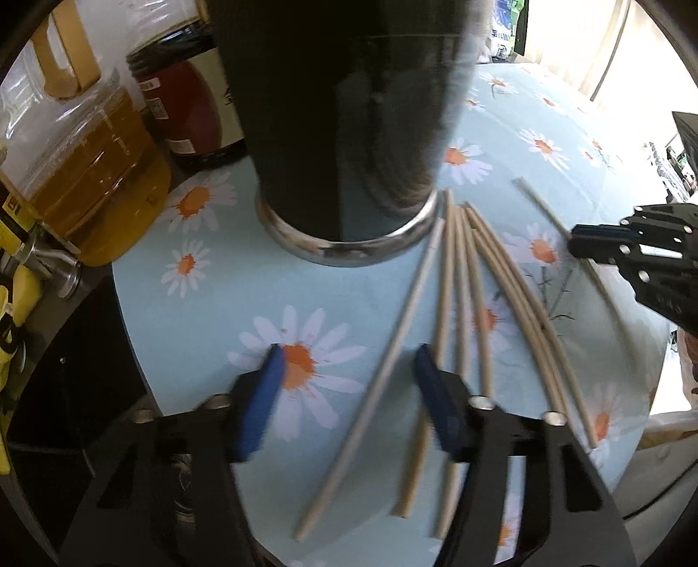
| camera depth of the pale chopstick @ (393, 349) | 12.7 cm. |
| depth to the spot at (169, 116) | 12.4 cm. |
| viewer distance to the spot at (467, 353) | 12.4 cm. |
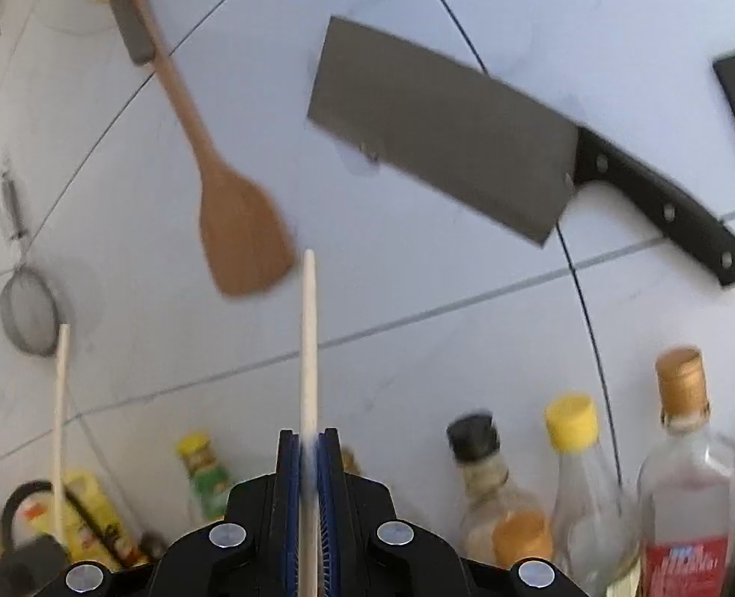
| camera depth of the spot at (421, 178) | 29.3 cm. |
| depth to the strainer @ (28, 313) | 56.9 cm. |
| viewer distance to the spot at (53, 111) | 47.0 cm. |
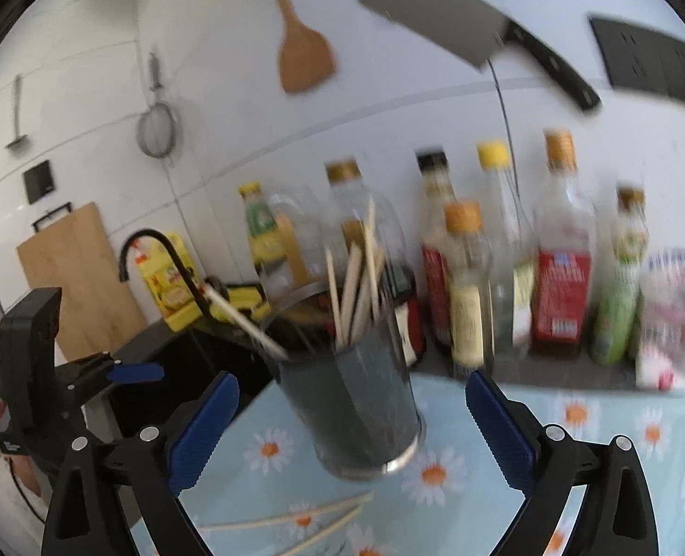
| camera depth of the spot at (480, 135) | 26.5 cm. |
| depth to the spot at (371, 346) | 17.5 cm. |
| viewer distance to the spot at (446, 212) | 23.4 cm. |
